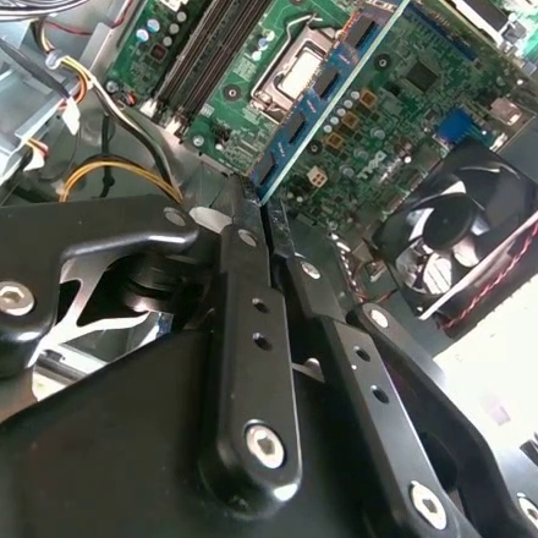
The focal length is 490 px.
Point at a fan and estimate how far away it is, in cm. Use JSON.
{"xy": [438, 241], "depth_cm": 29.2}
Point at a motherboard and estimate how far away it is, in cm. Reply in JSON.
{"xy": [272, 49], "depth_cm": 32.8}
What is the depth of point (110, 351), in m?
0.284
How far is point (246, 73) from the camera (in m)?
0.337
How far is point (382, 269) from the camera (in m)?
0.370
